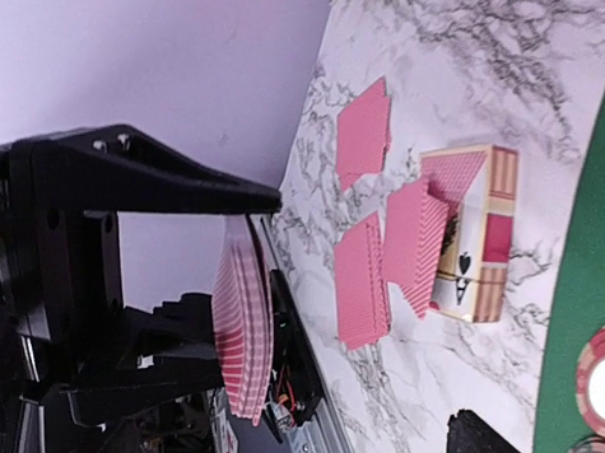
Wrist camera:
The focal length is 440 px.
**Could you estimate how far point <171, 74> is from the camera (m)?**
approximately 0.509 m

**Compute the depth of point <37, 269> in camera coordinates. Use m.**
approximately 0.122 m

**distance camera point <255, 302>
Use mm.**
approximately 119 mm

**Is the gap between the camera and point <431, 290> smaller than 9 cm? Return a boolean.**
false

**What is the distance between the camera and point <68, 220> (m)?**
approximately 0.138 m

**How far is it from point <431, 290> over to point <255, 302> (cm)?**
approximately 12.8 cm

